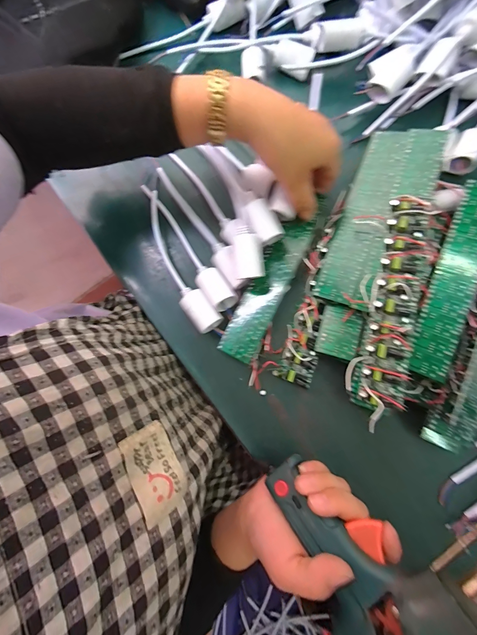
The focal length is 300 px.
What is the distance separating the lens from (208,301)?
31.5 centimetres

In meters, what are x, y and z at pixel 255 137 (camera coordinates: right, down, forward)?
(0.015, -0.151, 0.236)

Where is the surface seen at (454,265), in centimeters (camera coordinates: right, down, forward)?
(21.1, -5.2, 27.9)

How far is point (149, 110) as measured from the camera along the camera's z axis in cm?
23.2

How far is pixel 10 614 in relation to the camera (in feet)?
0.50

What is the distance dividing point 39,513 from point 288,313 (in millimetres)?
257

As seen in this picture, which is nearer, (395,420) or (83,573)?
(83,573)

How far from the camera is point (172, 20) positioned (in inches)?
14.89

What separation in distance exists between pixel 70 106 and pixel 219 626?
91.2 centimetres

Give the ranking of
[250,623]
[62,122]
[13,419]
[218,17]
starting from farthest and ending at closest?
[250,623]
[218,17]
[62,122]
[13,419]

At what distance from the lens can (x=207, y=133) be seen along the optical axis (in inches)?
9.57

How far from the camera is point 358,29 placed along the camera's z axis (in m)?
0.31

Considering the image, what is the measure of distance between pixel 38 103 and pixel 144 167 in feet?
0.47

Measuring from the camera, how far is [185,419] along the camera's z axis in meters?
0.29

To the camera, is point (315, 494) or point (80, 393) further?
point (315, 494)

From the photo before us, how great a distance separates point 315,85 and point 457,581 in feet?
1.53

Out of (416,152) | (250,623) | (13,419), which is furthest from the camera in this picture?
(250,623)

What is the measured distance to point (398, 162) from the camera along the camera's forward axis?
29.6 centimetres

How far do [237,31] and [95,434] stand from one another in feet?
1.66

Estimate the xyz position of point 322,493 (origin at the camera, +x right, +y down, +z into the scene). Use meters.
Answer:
(0.069, 0.140, 0.245)

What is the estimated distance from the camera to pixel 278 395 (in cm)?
32.3

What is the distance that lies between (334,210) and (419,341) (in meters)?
0.17

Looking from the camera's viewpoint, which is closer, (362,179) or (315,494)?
(315,494)
